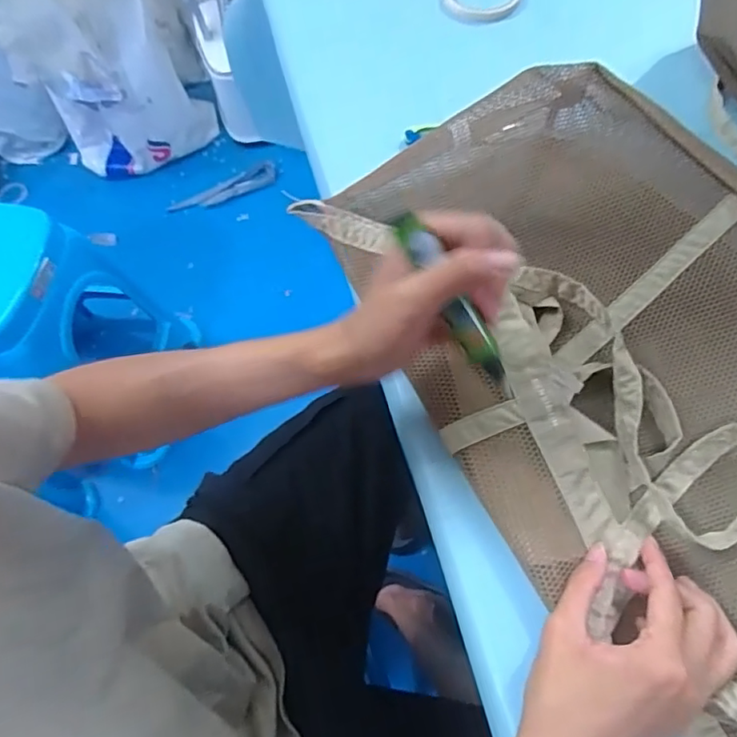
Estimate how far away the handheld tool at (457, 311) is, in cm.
31.6
